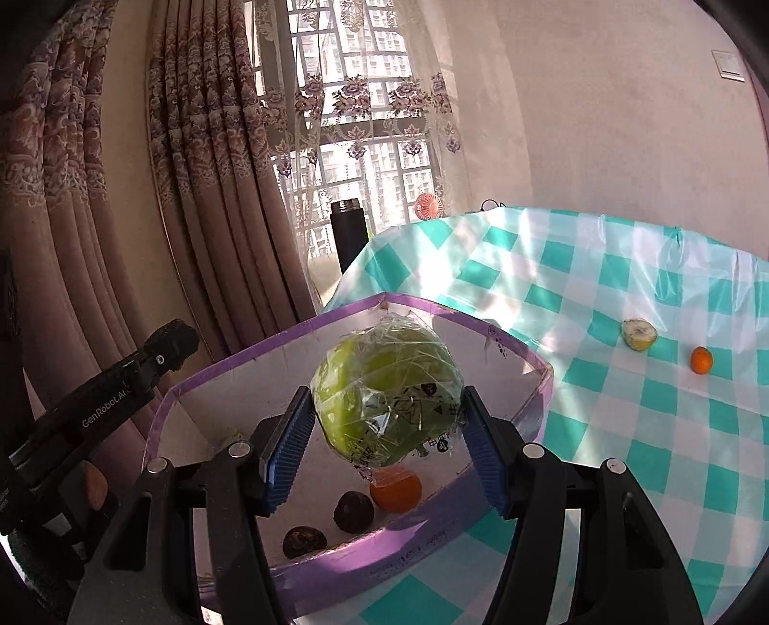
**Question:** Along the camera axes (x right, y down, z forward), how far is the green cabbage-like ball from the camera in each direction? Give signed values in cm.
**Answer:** (0.1, 2.2, 9.3)

